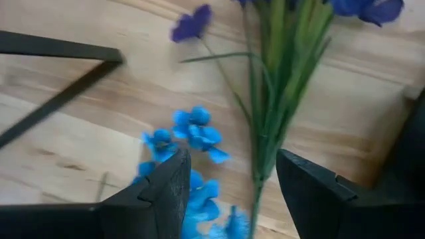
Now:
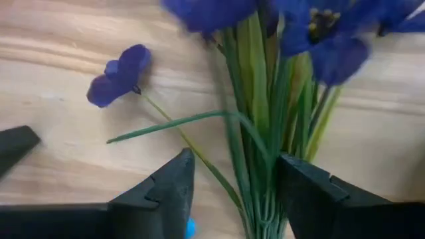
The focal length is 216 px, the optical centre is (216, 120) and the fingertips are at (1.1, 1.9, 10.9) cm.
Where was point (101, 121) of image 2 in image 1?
[169, 54]
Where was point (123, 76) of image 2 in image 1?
[192, 24]
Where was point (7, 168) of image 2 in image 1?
[96, 79]
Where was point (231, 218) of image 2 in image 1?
[241, 136]
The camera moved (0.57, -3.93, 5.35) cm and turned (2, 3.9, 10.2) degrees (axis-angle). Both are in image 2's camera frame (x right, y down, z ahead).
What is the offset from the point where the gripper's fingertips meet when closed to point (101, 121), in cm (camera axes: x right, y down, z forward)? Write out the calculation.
Same point in image 1: (169, 54)
Lens distortion: small
With the camera's turn undone = (169, 54) rotated by (-2, -3.9, -10.2) degrees = (143, 72)
Disparity in y = 72 - 121 = -49 px
Pixels from centre = 72 - 120 = -48 px
Depth = (focal length * move down - pixels from centre * move ahead) / disparity = (216 * (-3.93) - (-48) * 5.35) / (-49) = (-848.88 - (-256.8)) / (-49) = -592.08 / (-49) = 12.1 cm
Right of the camera = (x - centre x) * depth / focal length = (101 - 216) * 12.1 / 216 = -6.4 cm
Down from the camera = (y - centre y) * depth / focal length = (121 - 120) * 12.1 / 216 = 0.1 cm
From the fingertips = (right, down, depth) - fingertips = (-6.4, 0.1, 12.1) - (1.1, 1.9, 10.9) = (-7.5, -1.8, 1.2) cm
Between the fingers? no
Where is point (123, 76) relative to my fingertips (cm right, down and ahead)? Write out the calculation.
Same point in image 1: (192, 24)
Lens distortion: small
With the camera's turn undone = (192, 24) rotated by (-2, -3.9, -10.2) degrees = (162, 39)
Disparity in x = 162 - 123 = 39 px
Pixels from centre = 162 - 216 = -54 px
Depth = (focal length * move right - pixels from centre * move ahead) / disparity = (216 * 0.57 - (-54) * 5.35) / 39 = (123.12 - (-288.9)) / 39 = 412.02 / 39 = 10.6 cm
Right of the camera = (x - centre x) * depth / focal length = (123 - 216) * 10.6 / 216 = -4.6 cm
Down from the camera = (y - centre y) * depth / focal length = (76 - 120) * 10.6 / 216 = -2.2 cm
From the fingertips = (right, down, depth) - fingertips = (-4.6, -2.2, 10.6) - (1.1, 1.9, 10.9) = (-5.7, -4.1, -0.3) cm
Between the fingers? no
